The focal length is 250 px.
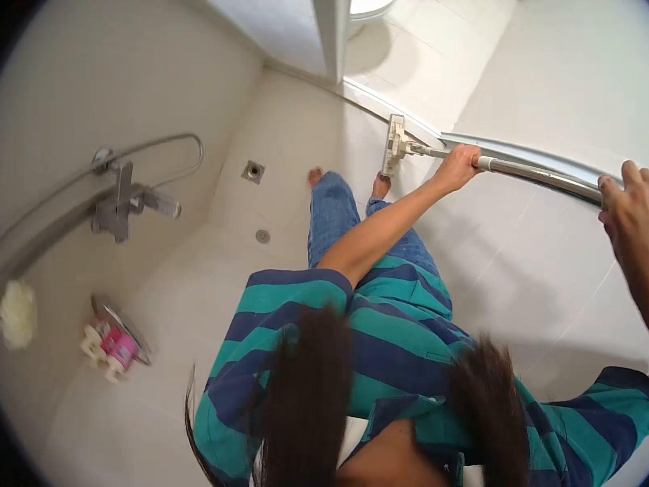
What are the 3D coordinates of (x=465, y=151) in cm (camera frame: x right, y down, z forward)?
(23.9, -15.8, 35.7)

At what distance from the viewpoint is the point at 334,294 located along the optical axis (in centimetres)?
25.8

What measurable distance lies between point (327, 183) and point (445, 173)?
0.369 m

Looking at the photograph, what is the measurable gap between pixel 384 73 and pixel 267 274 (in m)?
1.023

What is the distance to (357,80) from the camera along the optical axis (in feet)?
2.966

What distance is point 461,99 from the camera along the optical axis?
2.892 ft

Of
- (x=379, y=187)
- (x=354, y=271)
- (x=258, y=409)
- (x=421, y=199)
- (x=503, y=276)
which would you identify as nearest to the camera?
(x=258, y=409)

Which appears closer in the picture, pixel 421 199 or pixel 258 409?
pixel 258 409

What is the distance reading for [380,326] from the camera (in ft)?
0.723

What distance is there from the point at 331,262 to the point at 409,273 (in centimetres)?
16.6

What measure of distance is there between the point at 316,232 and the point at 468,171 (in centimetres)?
36.2

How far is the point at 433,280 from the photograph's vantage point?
436mm

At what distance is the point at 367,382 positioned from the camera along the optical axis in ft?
0.568

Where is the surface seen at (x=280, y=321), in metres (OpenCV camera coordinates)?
(-0.041, 0.071, 0.218)

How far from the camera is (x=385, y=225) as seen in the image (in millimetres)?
327

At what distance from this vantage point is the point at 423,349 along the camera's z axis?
20.2 cm

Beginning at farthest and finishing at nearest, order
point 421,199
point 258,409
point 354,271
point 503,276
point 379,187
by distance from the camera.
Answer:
1. point 379,187
2. point 503,276
3. point 421,199
4. point 354,271
5. point 258,409

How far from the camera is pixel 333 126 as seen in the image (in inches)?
40.91

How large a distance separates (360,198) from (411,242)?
2.231 ft

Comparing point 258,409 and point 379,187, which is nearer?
point 258,409

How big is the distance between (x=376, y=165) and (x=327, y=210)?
2.024ft

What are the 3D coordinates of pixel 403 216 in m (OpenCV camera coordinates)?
(0.112, -0.039, 0.343)

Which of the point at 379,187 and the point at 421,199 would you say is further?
the point at 379,187
